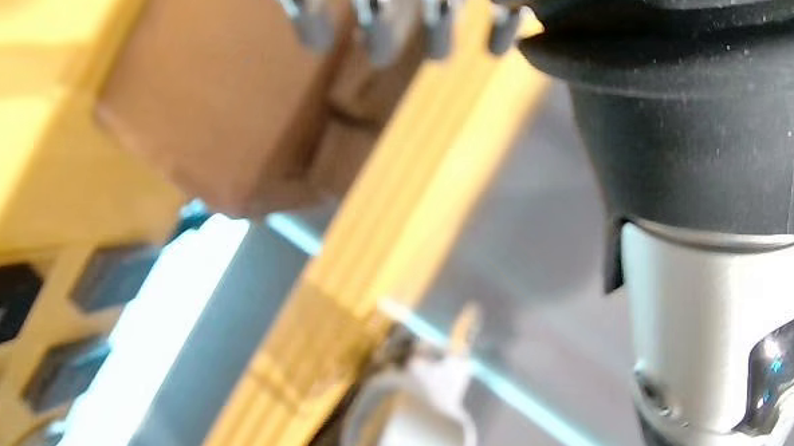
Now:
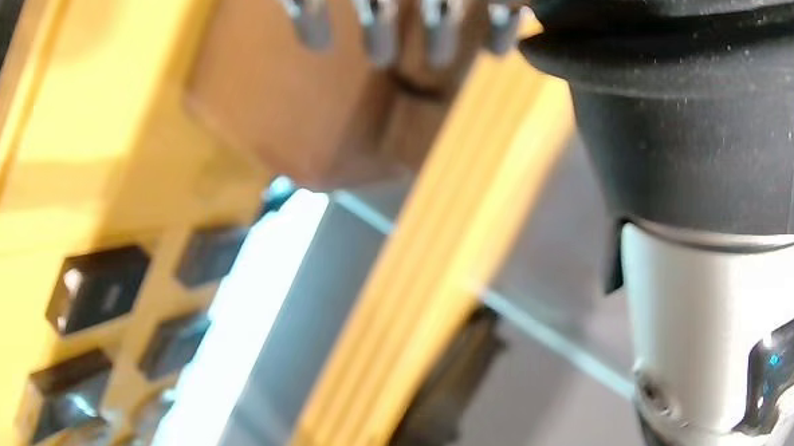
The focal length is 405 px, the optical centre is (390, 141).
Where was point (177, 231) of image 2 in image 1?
[77, 250]
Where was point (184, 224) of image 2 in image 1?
[85, 243]
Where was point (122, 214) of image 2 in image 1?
[13, 231]
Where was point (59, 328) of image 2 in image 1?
out of view
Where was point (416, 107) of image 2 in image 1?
[347, 133]
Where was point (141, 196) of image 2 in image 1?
[37, 210]
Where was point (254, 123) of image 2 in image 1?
[172, 141]
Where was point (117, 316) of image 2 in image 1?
[0, 342]
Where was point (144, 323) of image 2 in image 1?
[31, 349]
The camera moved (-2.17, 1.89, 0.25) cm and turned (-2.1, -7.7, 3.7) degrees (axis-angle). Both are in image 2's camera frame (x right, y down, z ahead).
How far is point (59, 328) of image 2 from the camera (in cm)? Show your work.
Same point in image 1: out of view, so can't triangulate
Depth ≈ 58.2 cm
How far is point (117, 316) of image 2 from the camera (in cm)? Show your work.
Same point in image 1: (0, 342)
Lens distortion: small
Without the rotation = (0, 342) rotated by (2.1, 7.7, -3.7) degrees = (110, 324)
Disparity in y = 324 - 316 = 8 px, too small to triangulate
Depth ≈ 65.1 cm
